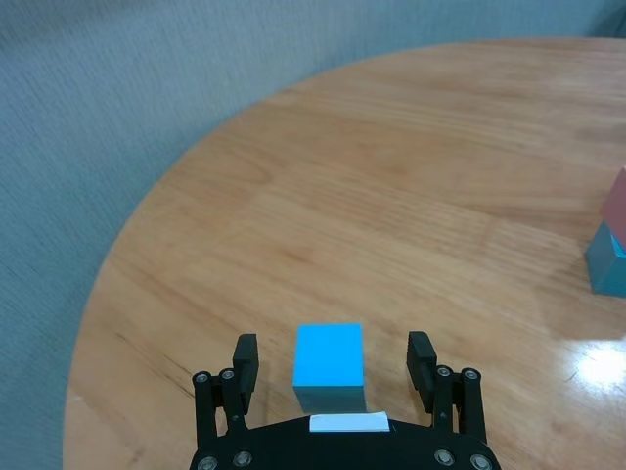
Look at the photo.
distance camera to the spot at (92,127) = 329mm
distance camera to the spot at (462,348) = 193mm
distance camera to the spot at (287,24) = 402mm
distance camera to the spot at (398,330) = 205mm
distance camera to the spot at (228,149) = 362mm
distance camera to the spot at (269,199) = 300mm
